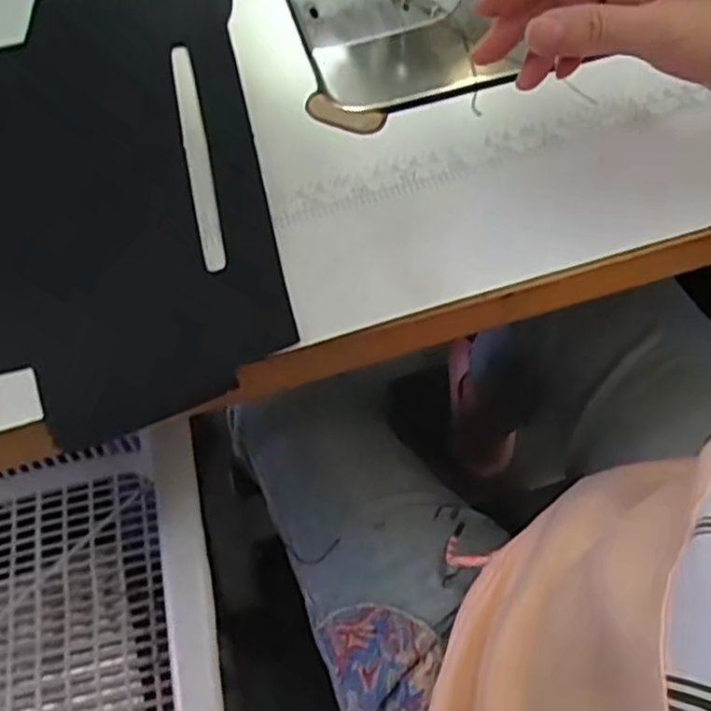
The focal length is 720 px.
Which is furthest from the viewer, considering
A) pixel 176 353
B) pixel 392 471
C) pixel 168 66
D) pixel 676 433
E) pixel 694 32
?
pixel 392 471

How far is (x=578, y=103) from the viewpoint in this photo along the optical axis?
1.236 feet

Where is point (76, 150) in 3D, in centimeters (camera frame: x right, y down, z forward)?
(-15.5, -11.3, 39.8)

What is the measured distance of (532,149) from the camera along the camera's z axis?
0.366 m

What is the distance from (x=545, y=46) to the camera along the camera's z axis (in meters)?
0.304

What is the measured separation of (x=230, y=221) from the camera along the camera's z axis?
35.2 centimetres

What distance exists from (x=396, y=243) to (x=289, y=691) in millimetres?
744

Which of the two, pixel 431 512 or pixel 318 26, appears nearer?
pixel 318 26

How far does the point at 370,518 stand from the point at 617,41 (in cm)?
33.2

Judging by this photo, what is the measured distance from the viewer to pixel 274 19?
42.1 cm

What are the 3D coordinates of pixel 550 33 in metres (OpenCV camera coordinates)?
(0.081, -0.135, 0.300)

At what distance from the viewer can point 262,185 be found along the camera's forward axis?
36.3cm

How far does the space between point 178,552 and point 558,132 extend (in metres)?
0.303

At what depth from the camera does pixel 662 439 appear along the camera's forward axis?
0.484 metres

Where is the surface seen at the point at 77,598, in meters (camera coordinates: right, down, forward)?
(-0.202, 0.177, 0.523)

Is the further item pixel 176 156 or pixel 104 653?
pixel 104 653

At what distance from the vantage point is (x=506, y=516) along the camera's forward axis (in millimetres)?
922

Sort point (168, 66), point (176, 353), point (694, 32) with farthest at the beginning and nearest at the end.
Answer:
point (168, 66)
point (176, 353)
point (694, 32)

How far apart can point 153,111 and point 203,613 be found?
0.274 meters

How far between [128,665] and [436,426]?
496 mm

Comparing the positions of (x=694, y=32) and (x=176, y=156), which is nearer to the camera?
(x=694, y=32)

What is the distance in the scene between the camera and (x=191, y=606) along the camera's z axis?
0.386 metres

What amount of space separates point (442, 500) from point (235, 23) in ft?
1.118
